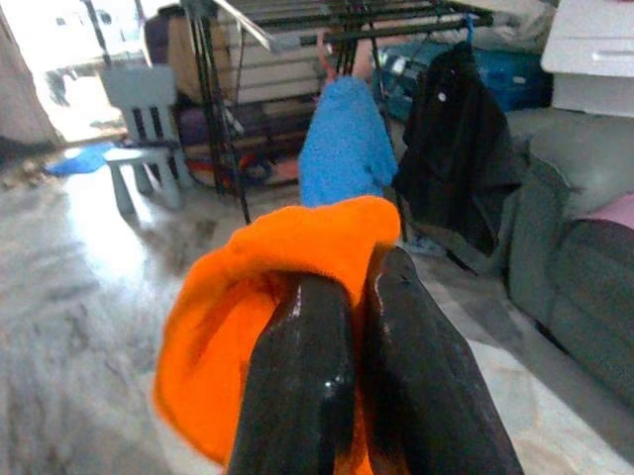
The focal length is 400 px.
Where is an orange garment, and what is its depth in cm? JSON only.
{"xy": [232, 292], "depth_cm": 8.7}
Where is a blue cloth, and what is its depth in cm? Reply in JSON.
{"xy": [347, 157], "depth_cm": 80.1}
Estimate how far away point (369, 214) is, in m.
0.084
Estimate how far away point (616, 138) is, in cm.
95.7
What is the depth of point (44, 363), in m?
1.173
